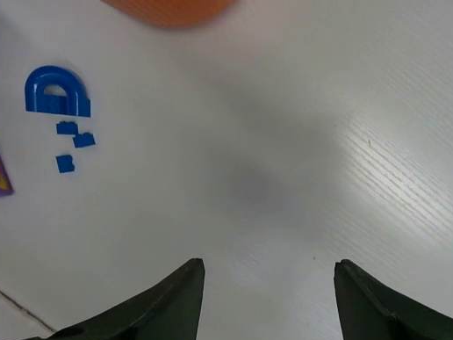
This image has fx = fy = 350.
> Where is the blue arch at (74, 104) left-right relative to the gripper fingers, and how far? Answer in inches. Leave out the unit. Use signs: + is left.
+6.6
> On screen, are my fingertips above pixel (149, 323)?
yes
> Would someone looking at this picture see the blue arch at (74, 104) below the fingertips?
no
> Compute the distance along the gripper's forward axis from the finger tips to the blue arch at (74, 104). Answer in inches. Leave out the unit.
7.3
